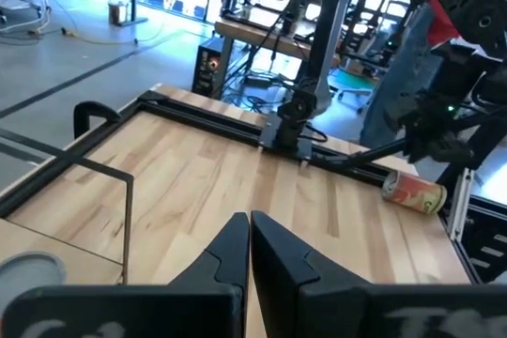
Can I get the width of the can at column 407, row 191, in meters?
Just about 0.063 meters.
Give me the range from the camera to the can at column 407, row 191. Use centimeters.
The can at column 407, row 191 sits about 62.8 centimeters away.
